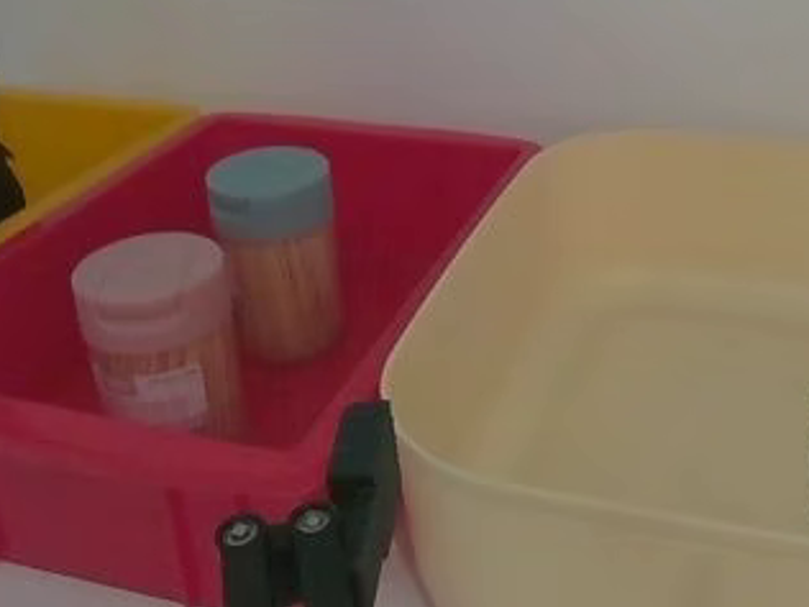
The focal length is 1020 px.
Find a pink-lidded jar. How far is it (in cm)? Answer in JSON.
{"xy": [152, 293], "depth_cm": 32.8}
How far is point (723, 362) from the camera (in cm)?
43.7
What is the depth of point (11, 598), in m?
0.320
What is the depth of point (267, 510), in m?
0.273
